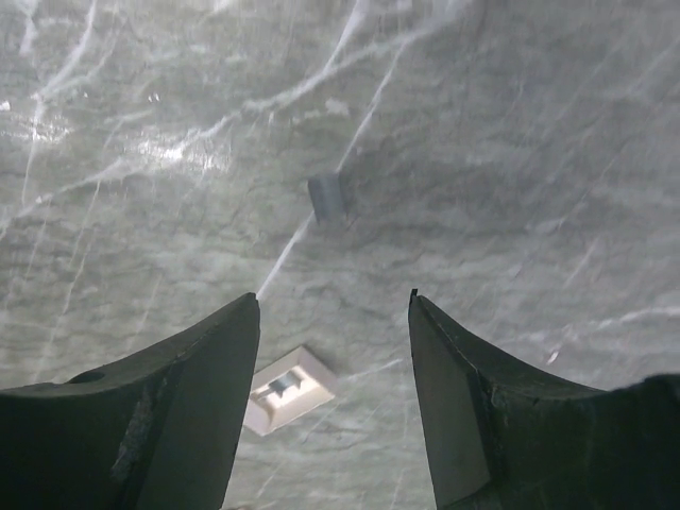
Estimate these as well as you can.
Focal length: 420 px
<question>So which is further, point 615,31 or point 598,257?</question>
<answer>point 598,257</answer>
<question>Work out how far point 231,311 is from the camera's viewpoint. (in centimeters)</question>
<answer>12.4</answer>
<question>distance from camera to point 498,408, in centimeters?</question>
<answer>6.1</answer>
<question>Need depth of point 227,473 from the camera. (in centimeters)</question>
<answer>11.1</answer>
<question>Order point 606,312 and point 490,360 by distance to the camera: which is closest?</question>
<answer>point 490,360</answer>
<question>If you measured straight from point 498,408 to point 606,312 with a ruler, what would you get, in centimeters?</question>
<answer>18.6</answer>
